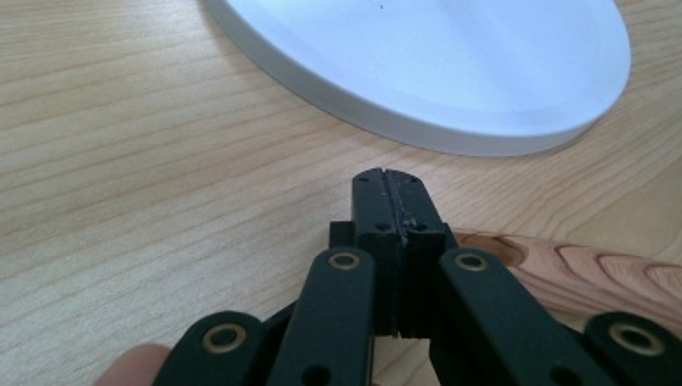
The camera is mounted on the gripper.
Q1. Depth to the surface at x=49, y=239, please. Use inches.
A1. 3.6 inches

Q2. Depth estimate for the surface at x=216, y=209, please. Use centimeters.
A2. 10.4 centimeters

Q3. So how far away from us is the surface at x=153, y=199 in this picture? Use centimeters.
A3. 10.1 centimeters

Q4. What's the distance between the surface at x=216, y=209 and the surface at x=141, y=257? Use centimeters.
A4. 2.2 centimeters

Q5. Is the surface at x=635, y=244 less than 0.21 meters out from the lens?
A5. yes

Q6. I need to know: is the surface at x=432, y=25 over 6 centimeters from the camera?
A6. yes

